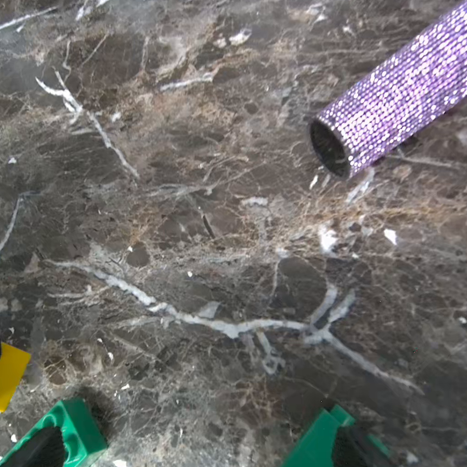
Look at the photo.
fingertips to the dark green brick seen at (71, 428) along approach axis ... 44 mm
the dark green brick seen at (71, 428) horizontal offset from tool tip ... 65 mm to the left
